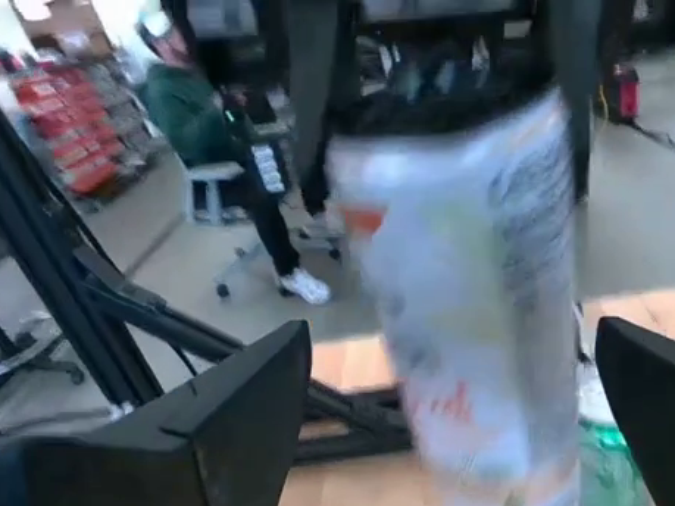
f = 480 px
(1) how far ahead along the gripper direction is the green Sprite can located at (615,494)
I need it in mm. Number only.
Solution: 163
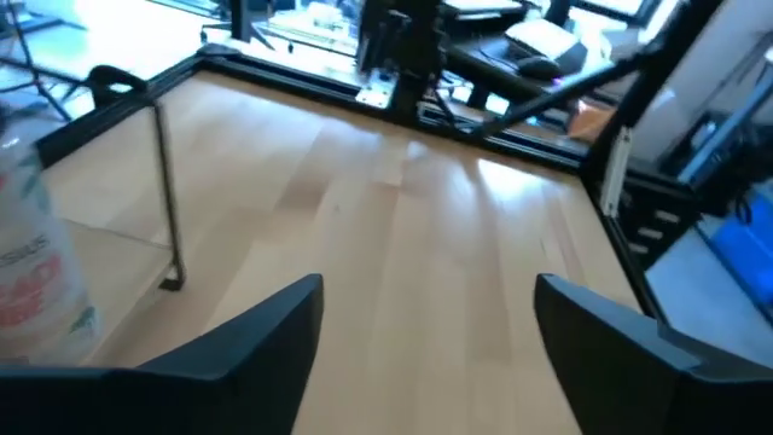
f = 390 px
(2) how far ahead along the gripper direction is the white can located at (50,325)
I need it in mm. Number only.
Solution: 84
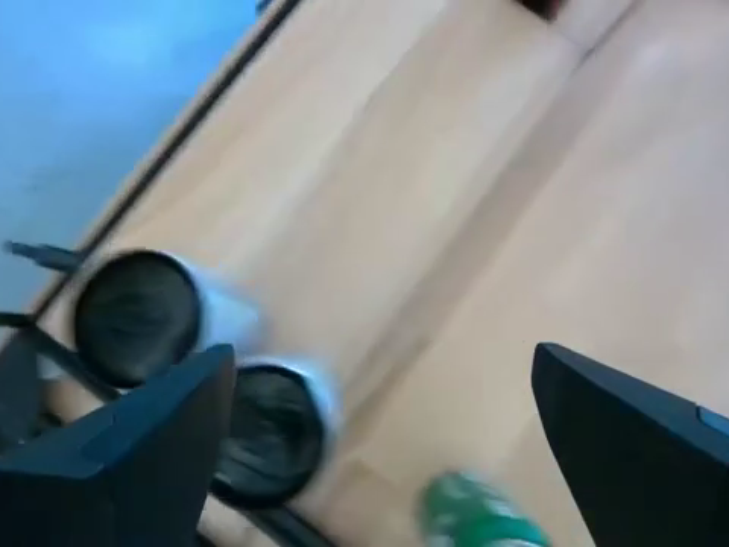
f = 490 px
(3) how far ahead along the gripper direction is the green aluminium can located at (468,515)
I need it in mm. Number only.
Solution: 122
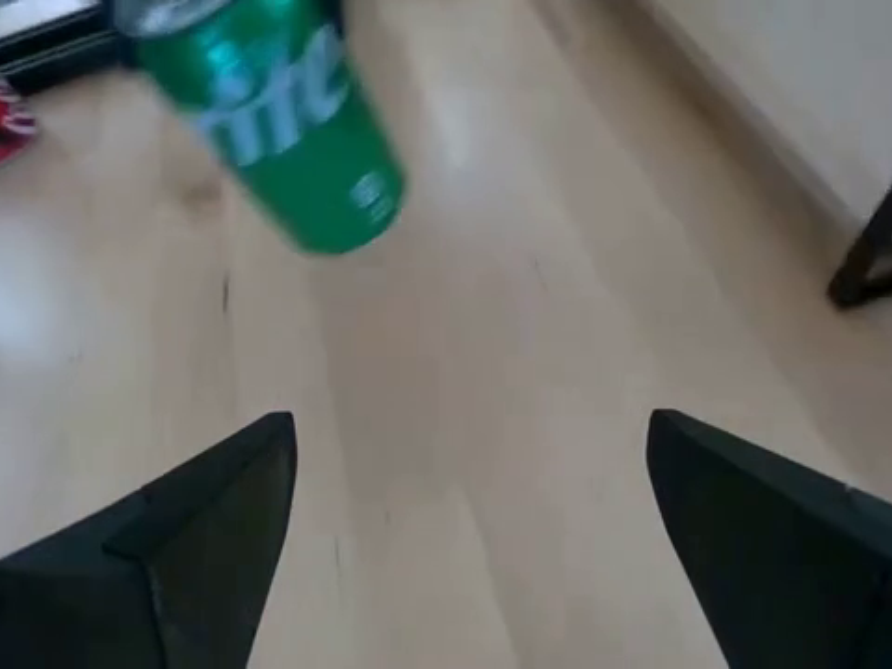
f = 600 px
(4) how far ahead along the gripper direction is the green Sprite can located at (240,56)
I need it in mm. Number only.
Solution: 102
